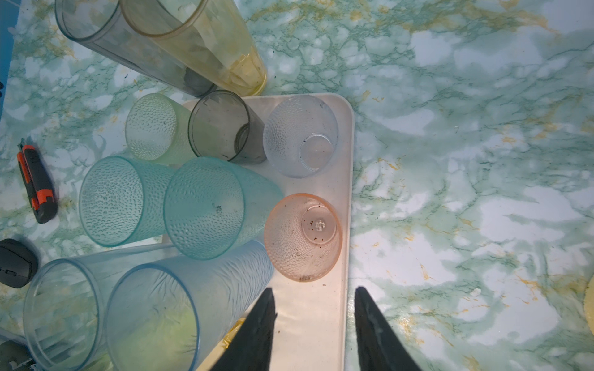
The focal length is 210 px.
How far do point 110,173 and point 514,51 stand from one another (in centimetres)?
43.3

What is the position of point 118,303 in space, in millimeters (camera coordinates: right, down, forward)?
(-148, 88, 157)

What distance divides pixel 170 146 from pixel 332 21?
250 mm

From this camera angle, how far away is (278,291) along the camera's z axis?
26.8cm

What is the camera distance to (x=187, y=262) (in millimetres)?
160

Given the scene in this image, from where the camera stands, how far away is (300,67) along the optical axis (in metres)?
0.284

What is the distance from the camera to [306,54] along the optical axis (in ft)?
0.929

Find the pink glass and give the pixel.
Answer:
(303, 236)

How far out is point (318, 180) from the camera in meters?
0.266

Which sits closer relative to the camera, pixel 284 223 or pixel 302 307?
pixel 284 223

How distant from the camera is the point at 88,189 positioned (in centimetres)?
19.9

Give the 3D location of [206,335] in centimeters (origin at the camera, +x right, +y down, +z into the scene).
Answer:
(-7.3, 9.9, 14.1)

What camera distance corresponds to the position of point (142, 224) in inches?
7.31

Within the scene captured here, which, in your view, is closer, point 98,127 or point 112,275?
point 112,275

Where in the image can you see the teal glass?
[112,198]

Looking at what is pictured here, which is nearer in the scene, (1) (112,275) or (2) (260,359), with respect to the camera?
(2) (260,359)

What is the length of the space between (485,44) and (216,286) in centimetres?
35.8

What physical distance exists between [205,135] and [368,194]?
203mm

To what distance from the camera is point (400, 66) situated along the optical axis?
25.5cm
